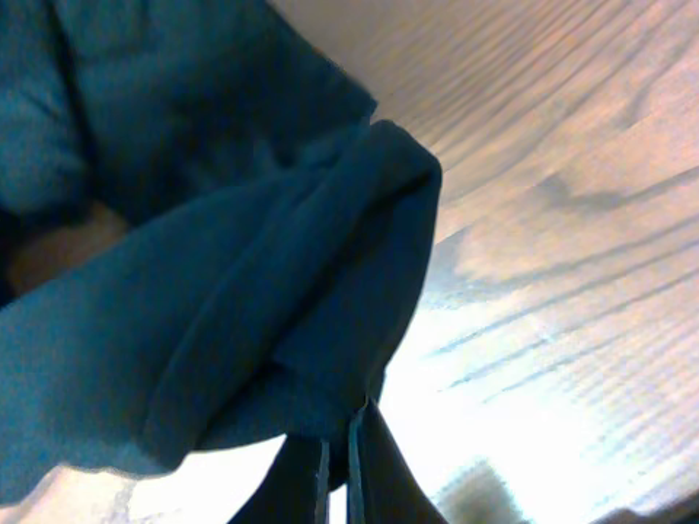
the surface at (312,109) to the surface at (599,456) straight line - 25 centimetres.
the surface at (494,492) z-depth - 27 centimetres.
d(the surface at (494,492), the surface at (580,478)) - 5 centimetres.
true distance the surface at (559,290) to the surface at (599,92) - 11 centimetres.
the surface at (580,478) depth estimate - 27 centimetres.
